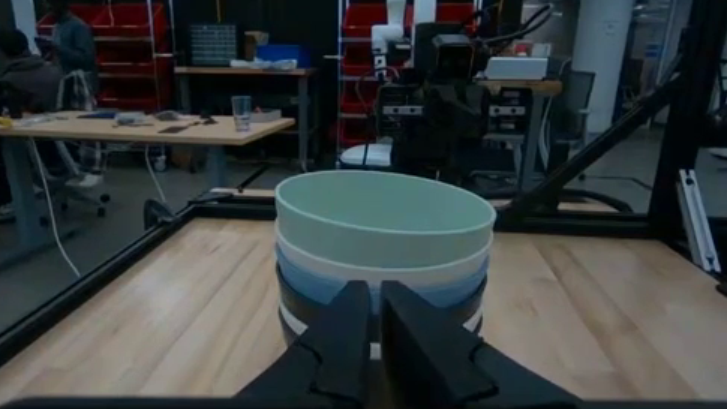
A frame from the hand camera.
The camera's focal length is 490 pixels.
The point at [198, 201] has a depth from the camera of 83.8 cm.
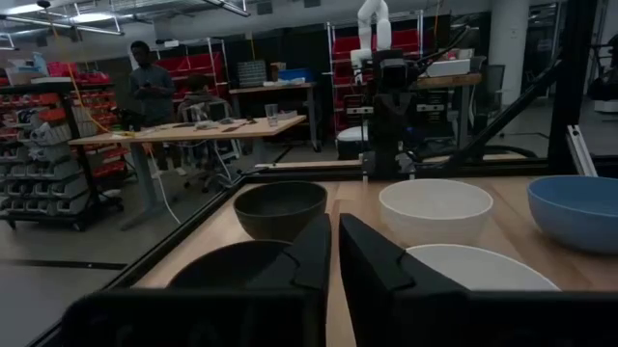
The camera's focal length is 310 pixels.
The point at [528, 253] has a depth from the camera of 42.5 cm.
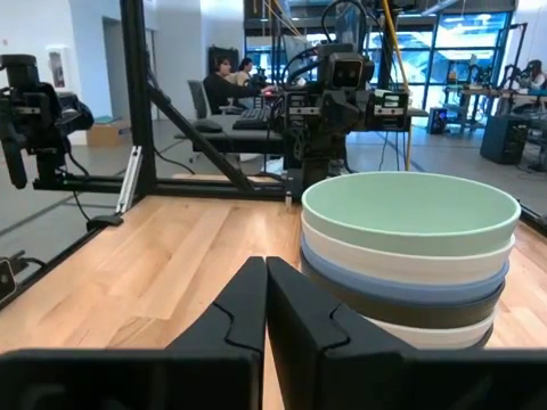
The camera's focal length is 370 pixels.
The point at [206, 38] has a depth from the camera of 527.9 cm.
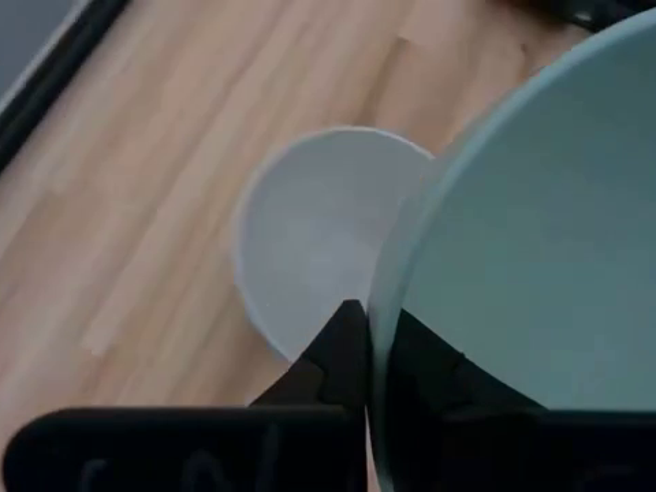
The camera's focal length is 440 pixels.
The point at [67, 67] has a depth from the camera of 40.5 cm.
